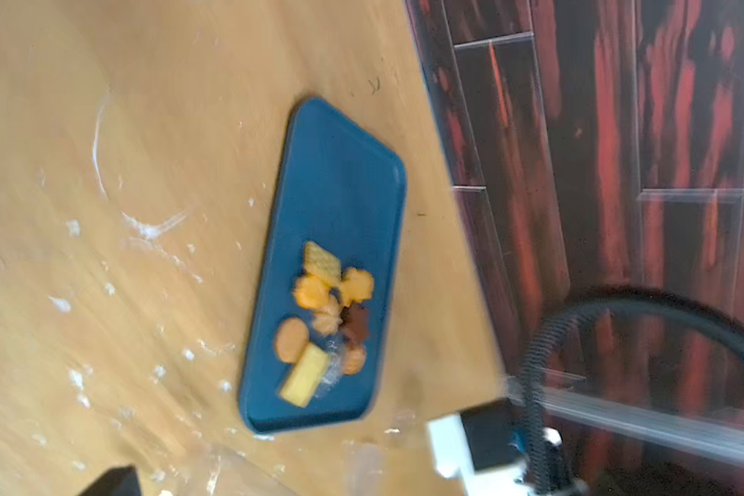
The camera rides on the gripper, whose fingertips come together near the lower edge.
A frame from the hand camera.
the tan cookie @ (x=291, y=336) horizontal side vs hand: left
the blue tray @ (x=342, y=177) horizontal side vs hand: left
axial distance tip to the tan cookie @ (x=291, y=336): 30 cm
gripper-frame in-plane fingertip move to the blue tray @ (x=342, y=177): left 1 cm, down 10 cm
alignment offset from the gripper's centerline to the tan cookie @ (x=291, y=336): left 6 cm, down 21 cm
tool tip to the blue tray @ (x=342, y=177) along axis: 43 cm
